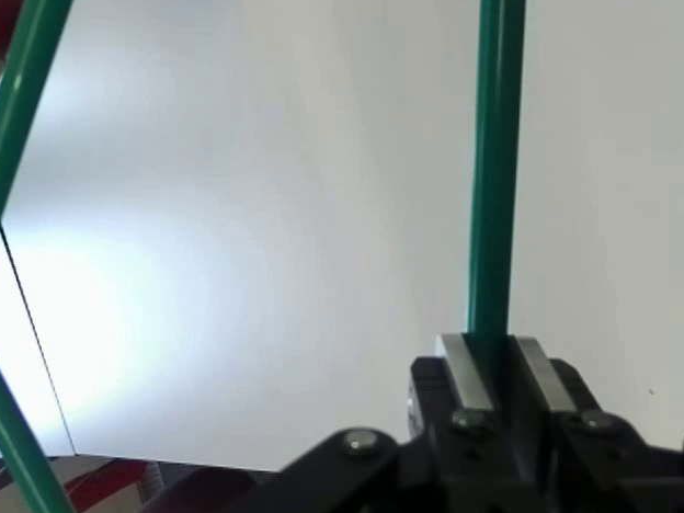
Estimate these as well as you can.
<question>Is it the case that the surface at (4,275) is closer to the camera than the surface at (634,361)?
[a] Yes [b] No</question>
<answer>[b]</answer>
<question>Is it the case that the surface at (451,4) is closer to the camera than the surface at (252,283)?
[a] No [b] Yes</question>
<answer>[b]</answer>
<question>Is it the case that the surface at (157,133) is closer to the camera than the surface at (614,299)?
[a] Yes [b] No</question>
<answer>[b]</answer>
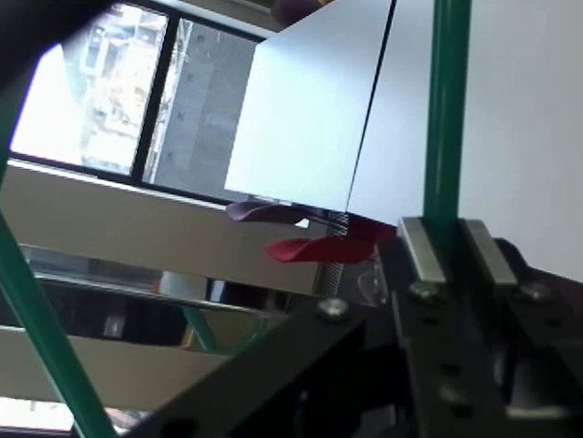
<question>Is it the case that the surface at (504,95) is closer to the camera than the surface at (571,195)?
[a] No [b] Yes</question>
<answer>[a]</answer>
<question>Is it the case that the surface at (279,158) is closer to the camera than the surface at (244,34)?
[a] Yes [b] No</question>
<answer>[a]</answer>
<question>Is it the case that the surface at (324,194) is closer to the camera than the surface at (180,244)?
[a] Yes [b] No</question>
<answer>[a]</answer>
